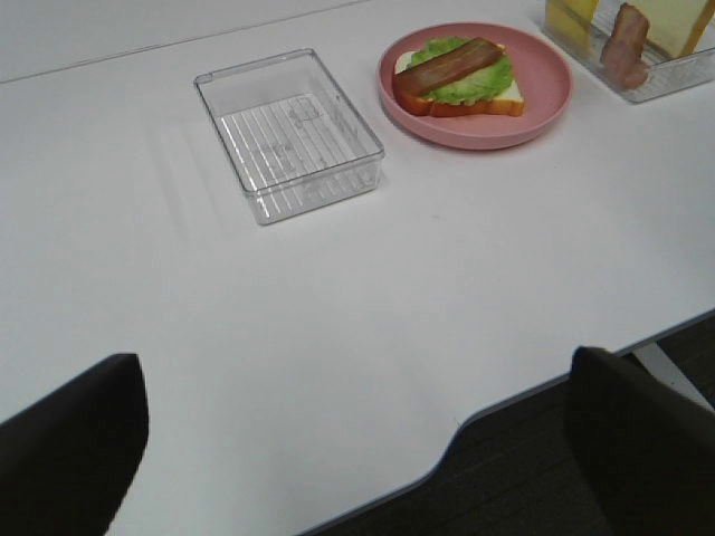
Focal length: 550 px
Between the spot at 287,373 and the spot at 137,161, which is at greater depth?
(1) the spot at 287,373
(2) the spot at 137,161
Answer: 2
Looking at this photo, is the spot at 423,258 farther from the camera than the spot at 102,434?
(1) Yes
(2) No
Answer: 1
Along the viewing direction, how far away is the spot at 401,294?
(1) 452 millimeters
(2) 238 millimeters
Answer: 1
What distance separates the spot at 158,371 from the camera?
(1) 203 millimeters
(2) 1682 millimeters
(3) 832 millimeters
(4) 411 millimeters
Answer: 4
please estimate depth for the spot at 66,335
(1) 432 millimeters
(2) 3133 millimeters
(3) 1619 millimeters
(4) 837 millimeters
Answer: 1
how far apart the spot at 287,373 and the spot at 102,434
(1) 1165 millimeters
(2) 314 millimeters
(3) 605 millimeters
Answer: 2
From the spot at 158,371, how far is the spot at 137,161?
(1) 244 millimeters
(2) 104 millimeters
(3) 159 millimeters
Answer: 1
